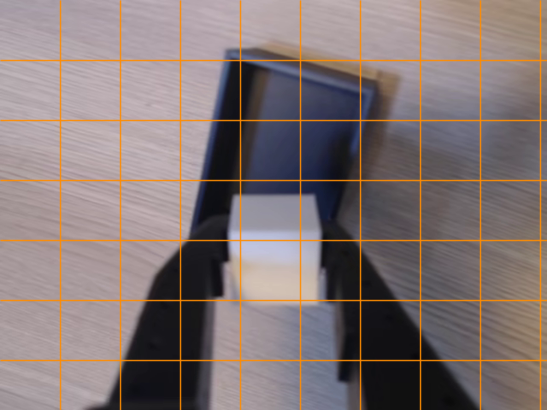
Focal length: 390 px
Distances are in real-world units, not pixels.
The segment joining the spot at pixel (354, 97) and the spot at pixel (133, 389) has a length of 11 cm.
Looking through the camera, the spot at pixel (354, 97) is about 13 cm away.
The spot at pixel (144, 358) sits 7 cm from the camera.
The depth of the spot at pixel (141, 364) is 7 cm.
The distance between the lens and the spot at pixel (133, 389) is 6 cm.
